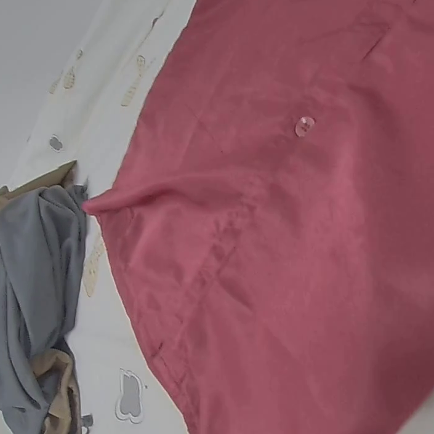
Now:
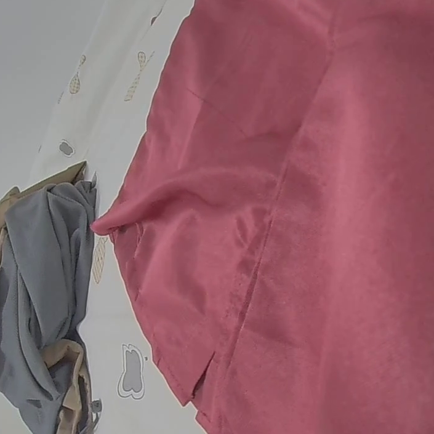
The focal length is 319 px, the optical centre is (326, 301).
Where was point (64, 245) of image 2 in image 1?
[55, 254]
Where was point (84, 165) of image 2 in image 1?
[74, 164]
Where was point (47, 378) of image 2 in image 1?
[35, 387]
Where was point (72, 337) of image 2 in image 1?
[61, 347]
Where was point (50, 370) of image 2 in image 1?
[39, 379]
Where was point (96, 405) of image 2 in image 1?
[87, 419]
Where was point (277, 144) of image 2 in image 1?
[293, 216]
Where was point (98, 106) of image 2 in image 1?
[92, 104]
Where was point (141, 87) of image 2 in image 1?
[140, 95]
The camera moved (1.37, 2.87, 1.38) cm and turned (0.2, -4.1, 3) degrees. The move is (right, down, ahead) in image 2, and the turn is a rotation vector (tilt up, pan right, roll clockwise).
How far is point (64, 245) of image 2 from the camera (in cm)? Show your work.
In image 1: (55, 254)
Lens distortion: too large to triangulate
Depth ≈ 31.5 cm
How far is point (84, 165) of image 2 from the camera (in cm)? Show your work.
In image 1: (74, 164)
Lens distortion: too large to triangulate
Depth ≈ 47.5 cm
